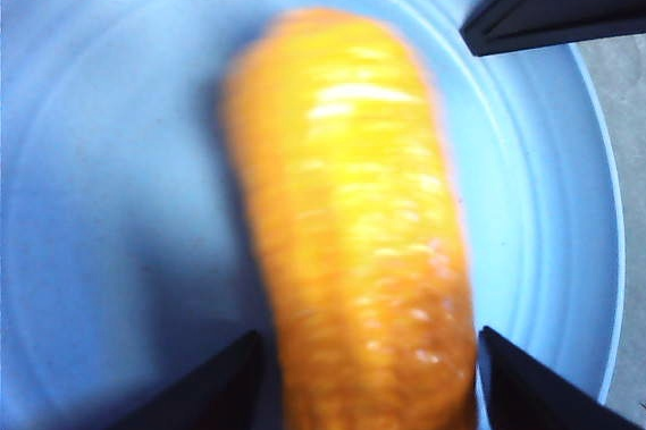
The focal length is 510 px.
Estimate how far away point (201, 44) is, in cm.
14.7
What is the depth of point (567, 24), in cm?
16.0
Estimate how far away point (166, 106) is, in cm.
14.2
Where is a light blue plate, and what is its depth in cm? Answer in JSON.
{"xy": [114, 174], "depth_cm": 13.4}
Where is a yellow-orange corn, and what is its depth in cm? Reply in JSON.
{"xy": [352, 254], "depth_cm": 10.9}
